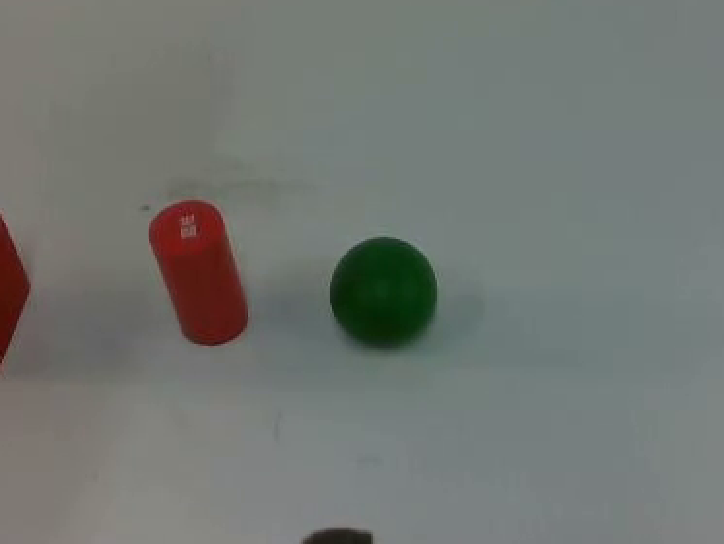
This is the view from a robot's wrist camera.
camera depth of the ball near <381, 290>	0.46 metres.
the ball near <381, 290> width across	0.04 metres.
